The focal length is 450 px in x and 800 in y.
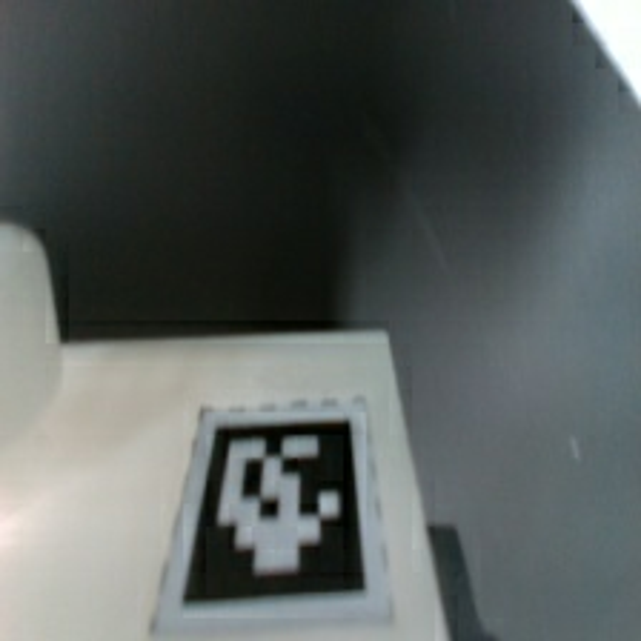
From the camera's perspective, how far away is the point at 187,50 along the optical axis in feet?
0.290

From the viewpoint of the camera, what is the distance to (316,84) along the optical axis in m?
0.091

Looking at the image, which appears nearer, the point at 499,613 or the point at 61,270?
the point at 61,270

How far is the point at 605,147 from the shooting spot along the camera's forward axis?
0.097 metres

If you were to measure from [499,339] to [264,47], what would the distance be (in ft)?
0.212

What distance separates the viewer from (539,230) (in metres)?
0.100

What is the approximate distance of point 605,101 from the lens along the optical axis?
0.094m

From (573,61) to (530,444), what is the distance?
0.052 m

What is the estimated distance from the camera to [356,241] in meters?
0.099

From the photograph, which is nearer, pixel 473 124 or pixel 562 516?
pixel 473 124

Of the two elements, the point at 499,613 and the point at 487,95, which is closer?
the point at 487,95

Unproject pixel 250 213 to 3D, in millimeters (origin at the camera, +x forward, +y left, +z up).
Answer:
(97, 16, 12)

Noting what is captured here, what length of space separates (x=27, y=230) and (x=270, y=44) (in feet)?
0.185

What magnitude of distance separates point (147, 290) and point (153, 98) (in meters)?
0.024

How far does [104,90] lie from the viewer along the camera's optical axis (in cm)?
9.0

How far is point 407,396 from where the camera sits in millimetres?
109

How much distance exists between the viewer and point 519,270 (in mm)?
103

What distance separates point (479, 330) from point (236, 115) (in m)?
0.061

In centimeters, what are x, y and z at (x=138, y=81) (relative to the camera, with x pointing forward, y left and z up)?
(9.0, 3.7, 2.6)

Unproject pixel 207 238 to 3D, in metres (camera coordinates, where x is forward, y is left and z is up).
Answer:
(0.098, 0.026, 0.009)

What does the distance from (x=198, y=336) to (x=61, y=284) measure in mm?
30
